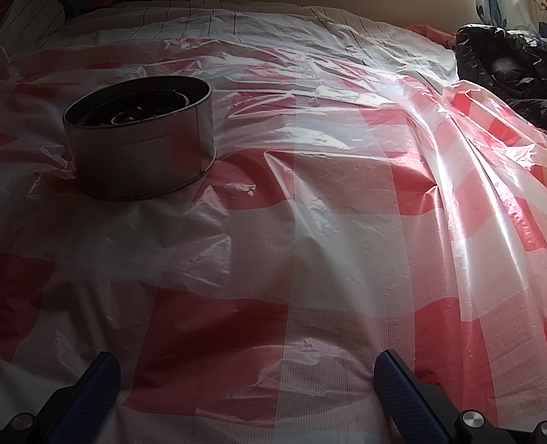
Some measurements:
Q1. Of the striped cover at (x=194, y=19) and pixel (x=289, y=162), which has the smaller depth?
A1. pixel (x=289, y=162)

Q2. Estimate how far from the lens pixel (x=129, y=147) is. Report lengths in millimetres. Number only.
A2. 150

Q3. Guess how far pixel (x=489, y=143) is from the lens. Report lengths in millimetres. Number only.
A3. 327

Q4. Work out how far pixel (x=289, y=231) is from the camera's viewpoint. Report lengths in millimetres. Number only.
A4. 145

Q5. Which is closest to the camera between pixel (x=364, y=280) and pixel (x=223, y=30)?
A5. pixel (x=364, y=280)

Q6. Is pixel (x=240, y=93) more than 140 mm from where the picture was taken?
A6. yes

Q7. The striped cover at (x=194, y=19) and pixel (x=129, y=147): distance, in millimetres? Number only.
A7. 636

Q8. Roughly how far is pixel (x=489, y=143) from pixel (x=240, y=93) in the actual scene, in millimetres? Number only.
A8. 310

